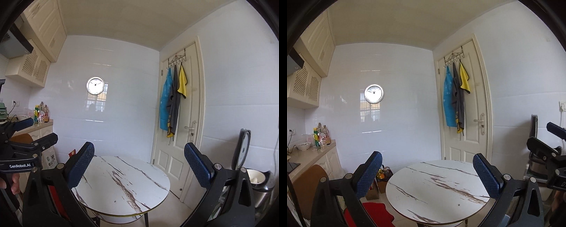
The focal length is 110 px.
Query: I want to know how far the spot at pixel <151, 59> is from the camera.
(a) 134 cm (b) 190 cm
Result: b
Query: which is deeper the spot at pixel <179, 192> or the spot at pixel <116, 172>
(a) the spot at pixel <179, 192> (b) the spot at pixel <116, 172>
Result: a
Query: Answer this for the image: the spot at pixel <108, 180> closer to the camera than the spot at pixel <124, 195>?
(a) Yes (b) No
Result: b
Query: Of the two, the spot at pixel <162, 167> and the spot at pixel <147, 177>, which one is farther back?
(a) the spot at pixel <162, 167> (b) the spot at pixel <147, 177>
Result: a
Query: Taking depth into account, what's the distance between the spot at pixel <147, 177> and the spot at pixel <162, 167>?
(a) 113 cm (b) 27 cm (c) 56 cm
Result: a
